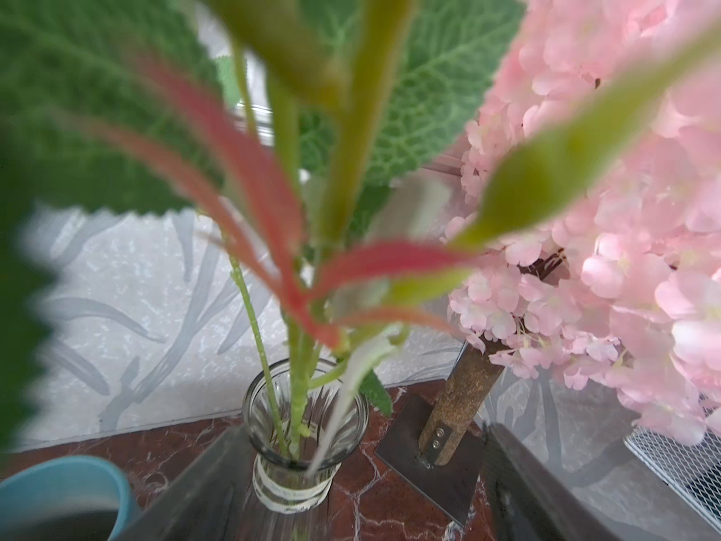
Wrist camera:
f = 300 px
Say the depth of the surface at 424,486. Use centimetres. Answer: 42.8
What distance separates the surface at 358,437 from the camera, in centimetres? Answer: 23.2
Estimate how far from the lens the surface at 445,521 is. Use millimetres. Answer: 400
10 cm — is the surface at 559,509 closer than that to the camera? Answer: Yes.
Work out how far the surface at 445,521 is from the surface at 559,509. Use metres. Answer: 0.438
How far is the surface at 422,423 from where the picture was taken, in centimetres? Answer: 51.5
